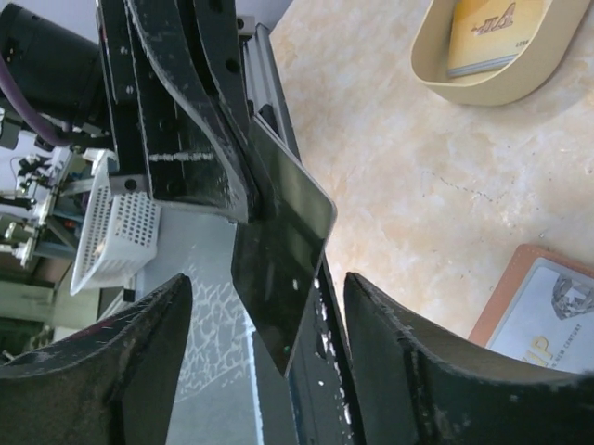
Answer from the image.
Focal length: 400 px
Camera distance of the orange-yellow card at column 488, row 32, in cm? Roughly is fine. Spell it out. thirty centimetres
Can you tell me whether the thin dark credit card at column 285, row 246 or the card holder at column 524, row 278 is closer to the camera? the thin dark credit card
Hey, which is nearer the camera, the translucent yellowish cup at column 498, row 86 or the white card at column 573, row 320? the white card
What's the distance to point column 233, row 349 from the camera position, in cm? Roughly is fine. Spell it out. forty-eight centimetres
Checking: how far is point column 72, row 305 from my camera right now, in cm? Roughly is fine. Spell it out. four hundred fifty centimetres
